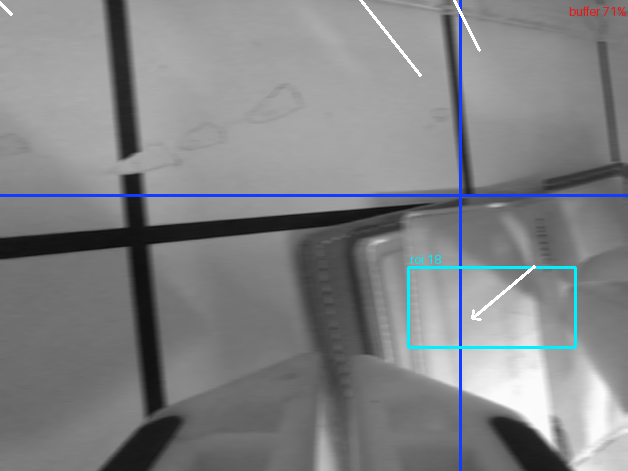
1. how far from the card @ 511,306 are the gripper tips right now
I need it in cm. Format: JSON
{"estimate_cm": 6}
